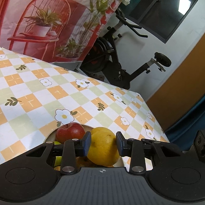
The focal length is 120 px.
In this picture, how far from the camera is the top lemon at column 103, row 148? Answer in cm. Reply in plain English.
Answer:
The camera is separated from the top lemon at column 103, row 148 by 14.9 centimeters.
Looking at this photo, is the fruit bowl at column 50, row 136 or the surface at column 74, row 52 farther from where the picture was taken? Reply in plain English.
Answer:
In this photo, of the fruit bowl at column 50, row 136 and the surface at column 74, row 52, the more distant one is the surface at column 74, row 52.
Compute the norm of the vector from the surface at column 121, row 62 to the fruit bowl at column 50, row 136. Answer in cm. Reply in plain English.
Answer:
Straight-line distance, the surface at column 121, row 62 to the fruit bowl at column 50, row 136: 150.5 centimeters.
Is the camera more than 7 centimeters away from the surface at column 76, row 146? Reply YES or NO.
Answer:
YES
